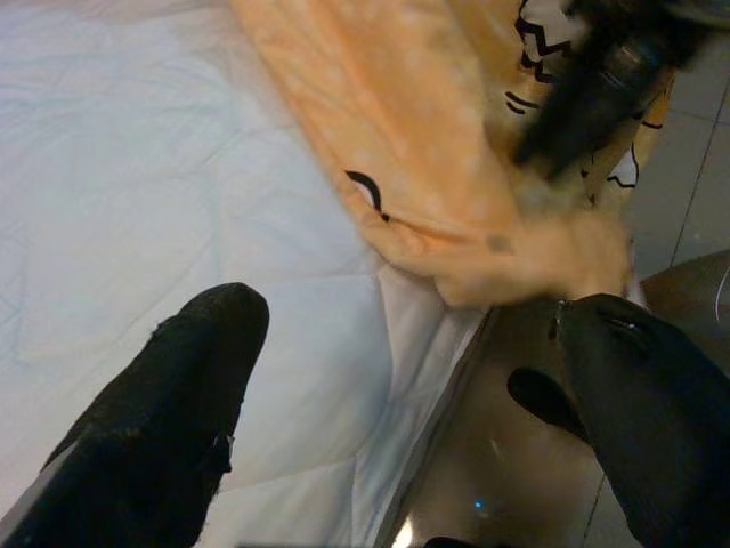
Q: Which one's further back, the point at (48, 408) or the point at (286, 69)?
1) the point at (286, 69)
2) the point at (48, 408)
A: 1
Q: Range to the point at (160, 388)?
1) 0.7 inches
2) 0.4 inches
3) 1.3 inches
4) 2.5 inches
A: 4
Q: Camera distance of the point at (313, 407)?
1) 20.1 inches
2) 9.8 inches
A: 2
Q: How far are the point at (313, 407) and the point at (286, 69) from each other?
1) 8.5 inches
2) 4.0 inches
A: 1
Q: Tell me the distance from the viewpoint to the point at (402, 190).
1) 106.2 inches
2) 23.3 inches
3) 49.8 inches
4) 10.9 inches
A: 4
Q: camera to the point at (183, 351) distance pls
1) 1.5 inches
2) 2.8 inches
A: 2
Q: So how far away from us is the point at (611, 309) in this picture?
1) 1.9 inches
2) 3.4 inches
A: 2
